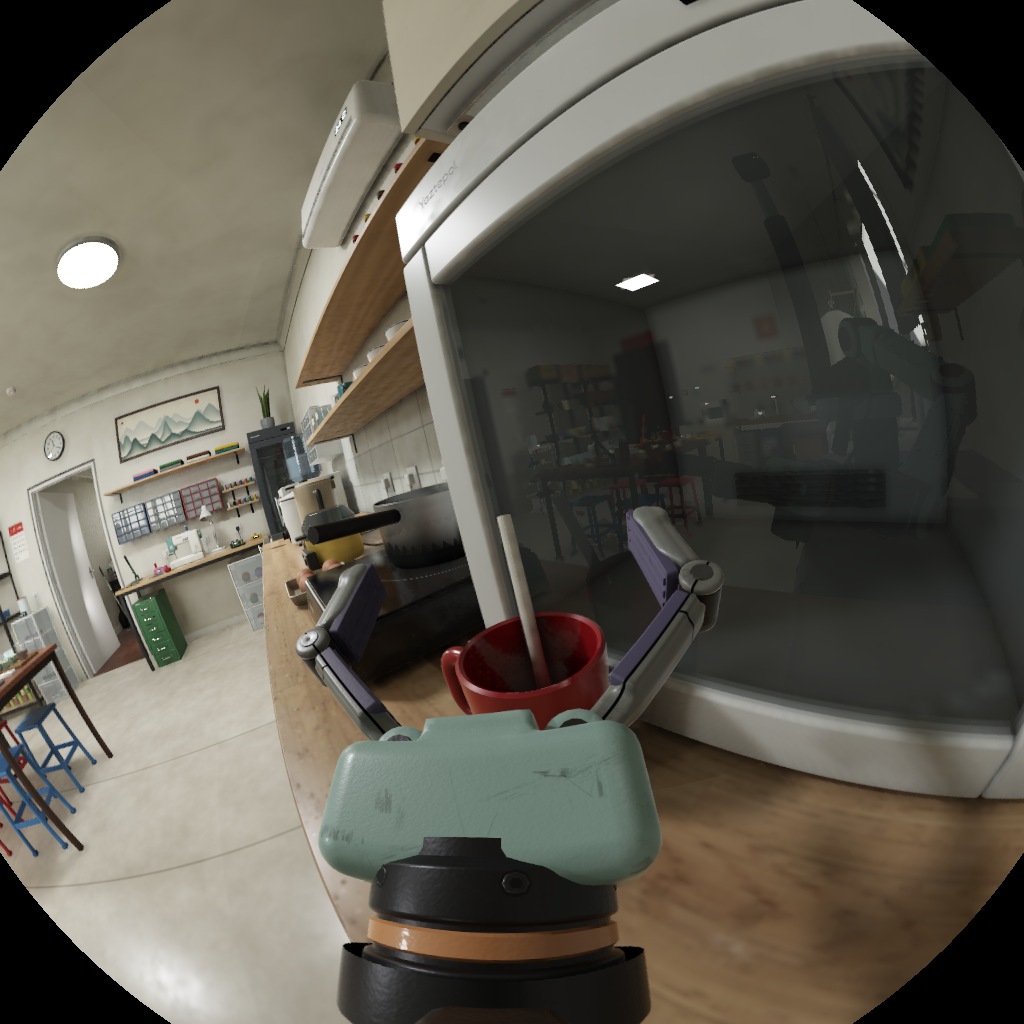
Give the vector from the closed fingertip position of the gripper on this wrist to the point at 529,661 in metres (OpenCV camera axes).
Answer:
(0.015, 0.076, 0.085)

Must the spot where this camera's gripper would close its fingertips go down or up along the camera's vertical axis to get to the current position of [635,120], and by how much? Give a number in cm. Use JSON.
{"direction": "up", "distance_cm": 18.1}

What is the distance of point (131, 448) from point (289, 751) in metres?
4.148

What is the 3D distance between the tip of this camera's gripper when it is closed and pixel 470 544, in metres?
0.161

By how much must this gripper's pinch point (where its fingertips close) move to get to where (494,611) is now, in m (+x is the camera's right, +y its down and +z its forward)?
(-0.009, 0.064, 0.161)

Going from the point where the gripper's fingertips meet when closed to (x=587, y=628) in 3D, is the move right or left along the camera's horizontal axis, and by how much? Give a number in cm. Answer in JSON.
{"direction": "right", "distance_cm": 4.5}

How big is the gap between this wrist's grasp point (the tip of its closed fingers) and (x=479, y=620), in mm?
270

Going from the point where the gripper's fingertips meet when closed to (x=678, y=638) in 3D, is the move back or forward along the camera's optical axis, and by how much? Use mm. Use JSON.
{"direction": "back", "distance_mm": 55}

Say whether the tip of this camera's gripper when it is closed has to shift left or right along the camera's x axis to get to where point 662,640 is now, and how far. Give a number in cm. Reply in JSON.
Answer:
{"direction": "right", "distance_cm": 3.7}

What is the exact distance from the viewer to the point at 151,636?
6.680ft

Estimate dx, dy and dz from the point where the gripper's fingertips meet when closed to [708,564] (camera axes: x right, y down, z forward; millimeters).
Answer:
(56, -2, -42)

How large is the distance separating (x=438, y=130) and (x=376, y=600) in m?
0.566

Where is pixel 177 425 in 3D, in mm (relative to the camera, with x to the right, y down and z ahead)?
(-3310, -856, 2538)

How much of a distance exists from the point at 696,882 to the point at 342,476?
238.8 centimetres

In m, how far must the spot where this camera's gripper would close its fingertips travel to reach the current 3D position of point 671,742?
0.170

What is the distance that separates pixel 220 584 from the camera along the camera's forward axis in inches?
113.16

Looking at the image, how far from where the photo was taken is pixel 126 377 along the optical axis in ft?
6.671

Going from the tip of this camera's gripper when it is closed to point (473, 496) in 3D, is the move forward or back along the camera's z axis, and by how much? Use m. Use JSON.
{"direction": "forward", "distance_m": 0.135}

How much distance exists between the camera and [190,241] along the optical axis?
1144 millimetres

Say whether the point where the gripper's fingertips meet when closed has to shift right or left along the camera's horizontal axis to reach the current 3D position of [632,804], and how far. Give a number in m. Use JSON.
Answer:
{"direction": "right", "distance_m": 0.021}
